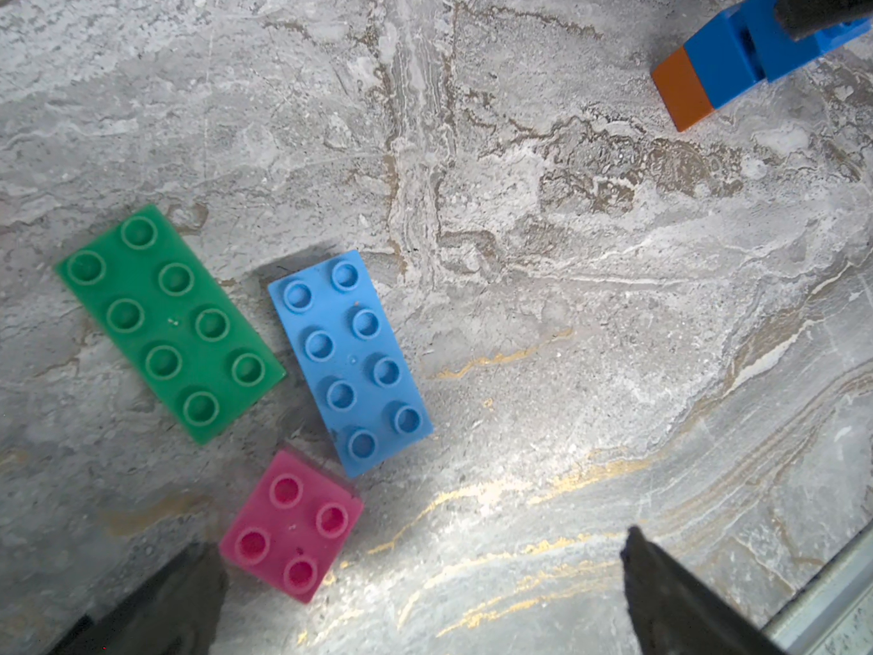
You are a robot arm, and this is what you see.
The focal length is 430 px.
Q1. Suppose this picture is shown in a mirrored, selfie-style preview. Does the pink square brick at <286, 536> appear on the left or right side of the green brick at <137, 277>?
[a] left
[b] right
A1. a

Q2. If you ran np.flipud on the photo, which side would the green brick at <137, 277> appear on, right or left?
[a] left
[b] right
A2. a

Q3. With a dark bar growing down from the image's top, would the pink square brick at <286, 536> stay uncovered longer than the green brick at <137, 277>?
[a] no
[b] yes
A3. b

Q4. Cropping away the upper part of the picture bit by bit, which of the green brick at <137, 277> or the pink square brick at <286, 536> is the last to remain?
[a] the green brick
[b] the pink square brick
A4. b

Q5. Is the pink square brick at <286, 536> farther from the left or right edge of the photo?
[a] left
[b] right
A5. b

